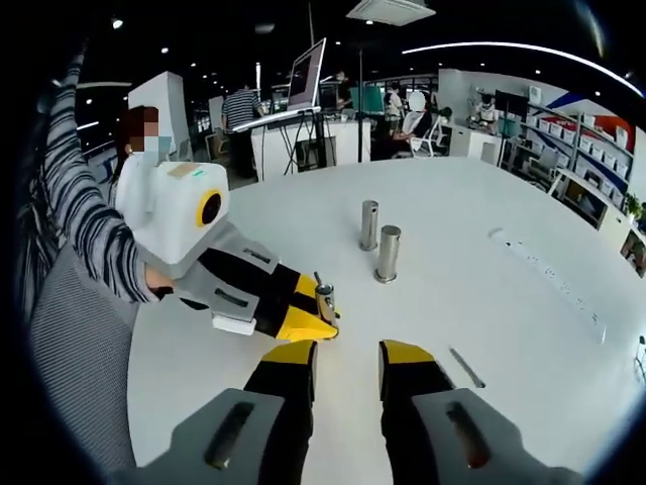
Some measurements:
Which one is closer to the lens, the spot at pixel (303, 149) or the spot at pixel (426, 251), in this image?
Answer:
spot at pixel (426, 251)
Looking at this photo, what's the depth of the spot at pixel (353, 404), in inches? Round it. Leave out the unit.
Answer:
5
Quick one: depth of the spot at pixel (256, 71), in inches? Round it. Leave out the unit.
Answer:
126
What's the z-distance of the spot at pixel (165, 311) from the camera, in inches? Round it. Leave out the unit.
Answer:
8
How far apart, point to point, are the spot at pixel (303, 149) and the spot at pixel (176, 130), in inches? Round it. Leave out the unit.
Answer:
95
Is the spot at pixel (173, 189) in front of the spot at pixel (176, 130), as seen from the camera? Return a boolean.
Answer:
True
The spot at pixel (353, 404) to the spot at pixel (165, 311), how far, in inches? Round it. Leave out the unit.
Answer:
10
